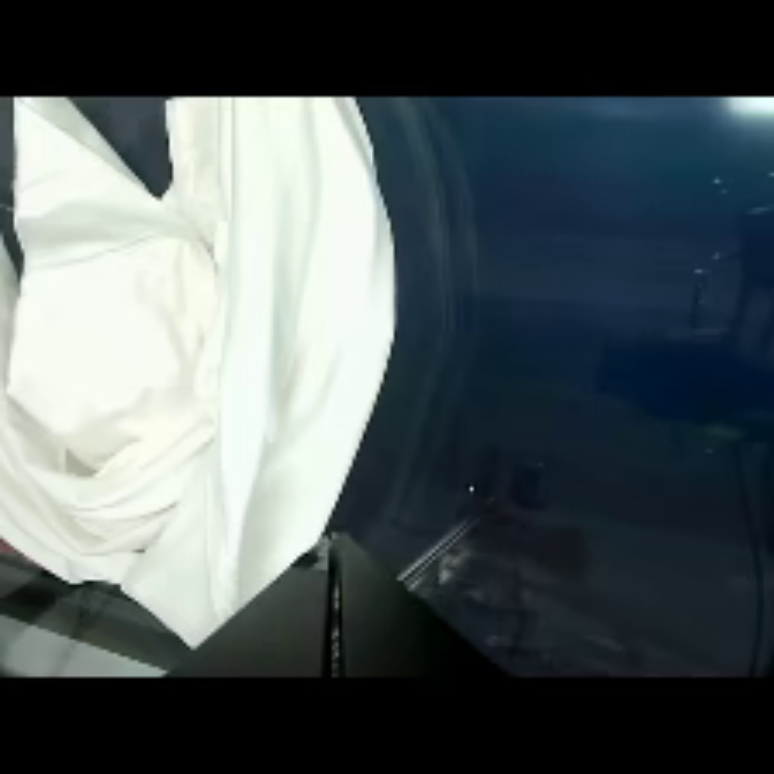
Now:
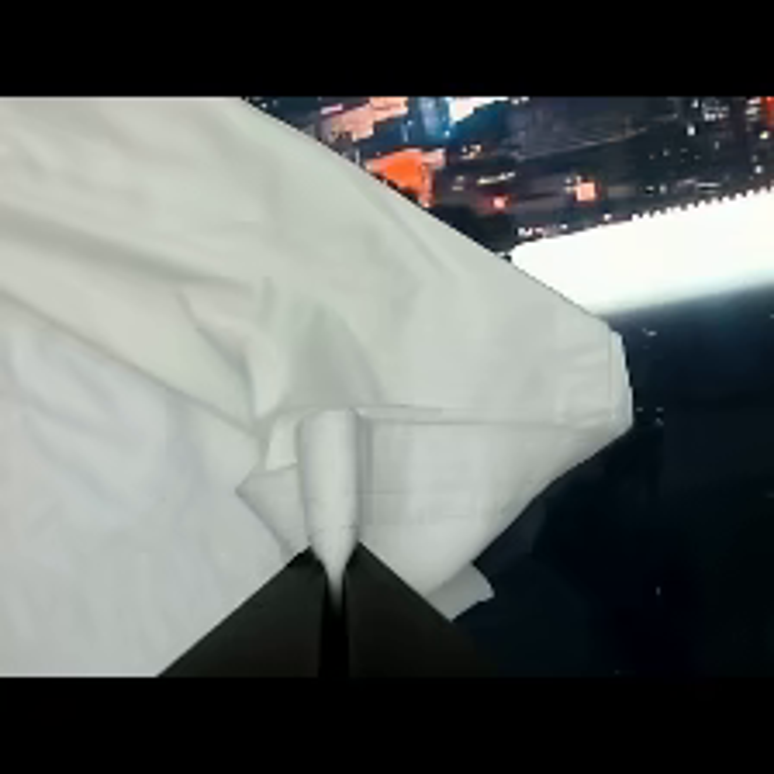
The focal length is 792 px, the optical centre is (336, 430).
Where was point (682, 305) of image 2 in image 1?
out of view
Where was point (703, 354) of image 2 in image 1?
out of view
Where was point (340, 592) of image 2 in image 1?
on the gripper
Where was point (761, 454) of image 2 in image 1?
out of view
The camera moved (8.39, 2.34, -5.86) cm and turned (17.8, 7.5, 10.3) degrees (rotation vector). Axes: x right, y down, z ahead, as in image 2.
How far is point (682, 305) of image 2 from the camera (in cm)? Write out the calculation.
Match in image 1: out of view, so can't triangulate
Depth ≈ 33.2 cm
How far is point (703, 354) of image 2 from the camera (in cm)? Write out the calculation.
Match in image 1: out of view, so can't triangulate
Depth ≈ 32.9 cm
